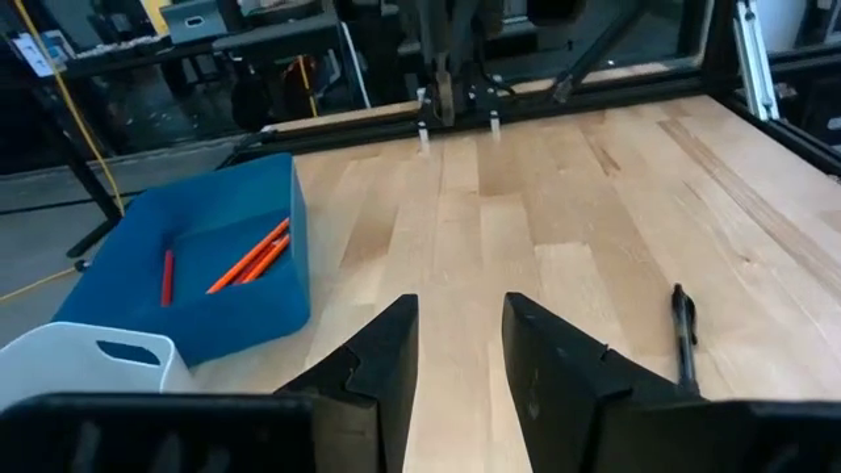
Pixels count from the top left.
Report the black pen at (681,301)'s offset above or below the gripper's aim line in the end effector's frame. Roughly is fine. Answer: You'd move 3 in down.
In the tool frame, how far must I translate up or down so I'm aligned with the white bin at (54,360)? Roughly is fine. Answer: Shift 5 in down.
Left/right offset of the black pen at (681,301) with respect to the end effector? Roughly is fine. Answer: Close to 7 in right.
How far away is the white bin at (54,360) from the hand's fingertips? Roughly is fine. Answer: That's about 13 in.
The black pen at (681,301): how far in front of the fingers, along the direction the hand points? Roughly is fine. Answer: About 7 in, forward only.
